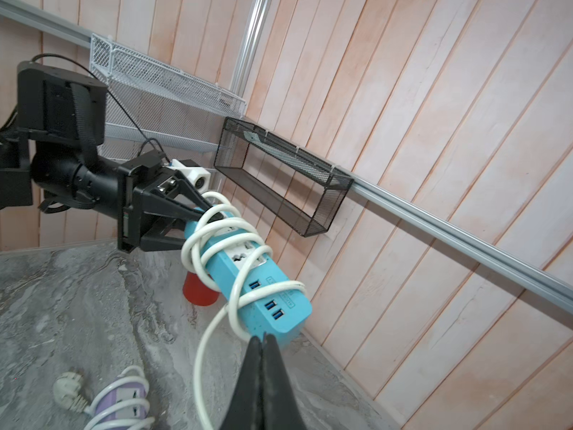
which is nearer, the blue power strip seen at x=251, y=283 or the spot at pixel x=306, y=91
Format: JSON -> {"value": "blue power strip seen at x=251, y=283"}
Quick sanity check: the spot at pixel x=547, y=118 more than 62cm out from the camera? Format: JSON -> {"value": false}
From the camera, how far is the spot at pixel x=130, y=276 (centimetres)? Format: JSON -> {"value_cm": 54.3}
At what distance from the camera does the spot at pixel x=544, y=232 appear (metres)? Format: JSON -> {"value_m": 0.434}
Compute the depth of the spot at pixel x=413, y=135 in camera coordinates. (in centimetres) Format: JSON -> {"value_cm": 52.5}
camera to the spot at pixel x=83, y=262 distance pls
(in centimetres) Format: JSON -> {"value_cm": 51.8}
